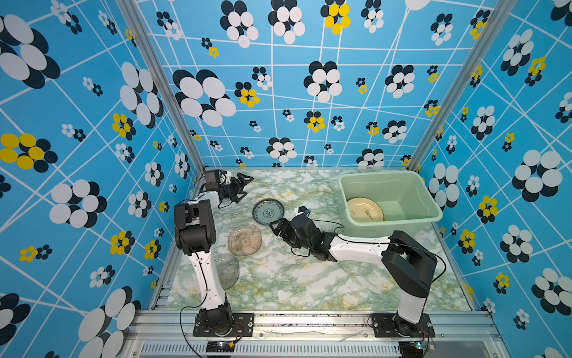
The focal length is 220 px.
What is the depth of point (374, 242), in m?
0.543
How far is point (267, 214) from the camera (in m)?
1.036
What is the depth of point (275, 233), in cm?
77.2
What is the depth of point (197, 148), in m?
1.168
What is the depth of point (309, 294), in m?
0.822
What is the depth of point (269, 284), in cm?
84.4
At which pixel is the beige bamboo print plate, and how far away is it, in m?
(361, 209), 1.013 m
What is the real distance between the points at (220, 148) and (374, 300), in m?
0.996
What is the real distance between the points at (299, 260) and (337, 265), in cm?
15.6
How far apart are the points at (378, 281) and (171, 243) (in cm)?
90.1
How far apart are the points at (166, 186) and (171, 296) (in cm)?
44.2
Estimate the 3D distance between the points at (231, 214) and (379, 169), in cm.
84.1
